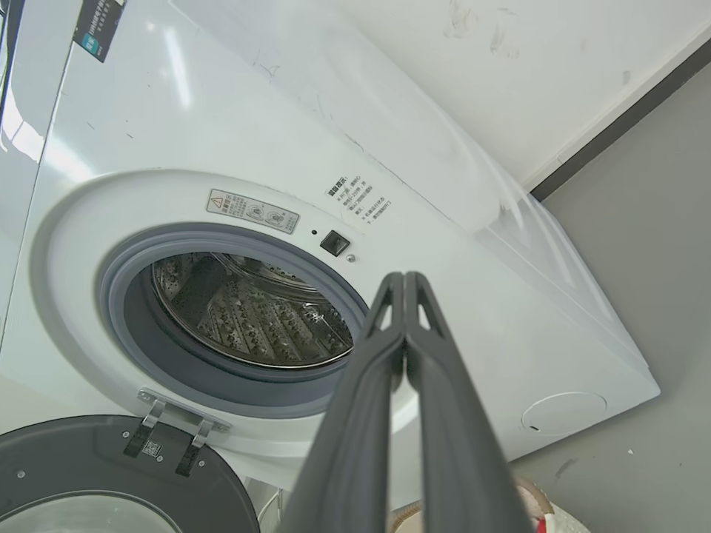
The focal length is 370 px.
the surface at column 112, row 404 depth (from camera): 56.0 cm
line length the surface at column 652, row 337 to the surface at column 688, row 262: 13.5 cm
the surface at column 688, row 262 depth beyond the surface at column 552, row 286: 10.9 cm
